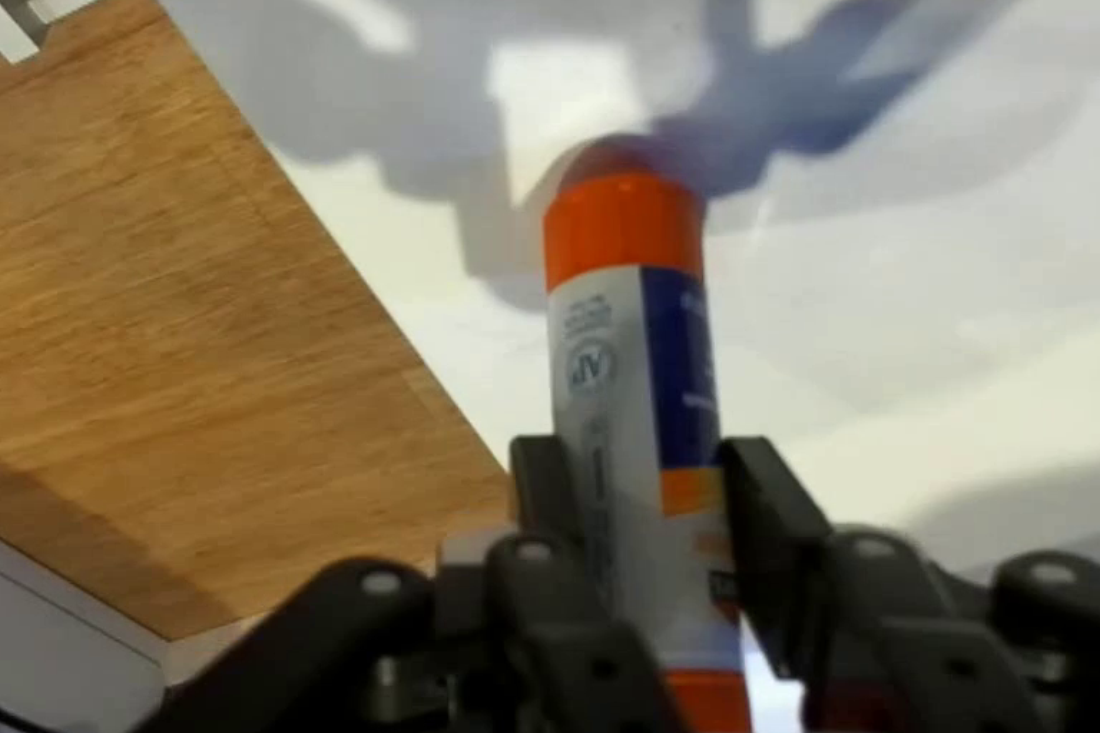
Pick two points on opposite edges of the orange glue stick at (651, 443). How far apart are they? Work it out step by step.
Real span: about 2.4 cm
Opposite edges: (566, 452), (720, 437)
Span in pixels = sqrt((720 - 566)^2 + (452 - 437)^2) = 155 px
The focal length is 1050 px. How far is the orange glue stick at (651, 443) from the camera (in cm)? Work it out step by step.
Distance = focal length * real span / span in pixels = 1050 * 2.4 / 155 = 16.3 cm
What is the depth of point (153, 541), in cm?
168.1
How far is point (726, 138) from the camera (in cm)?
18.2
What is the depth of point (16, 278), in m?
1.212
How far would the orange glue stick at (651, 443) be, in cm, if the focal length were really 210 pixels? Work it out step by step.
Distance = focal length * real span / span in pixels = 210 * 2.4 / 155 = 3.3 cm
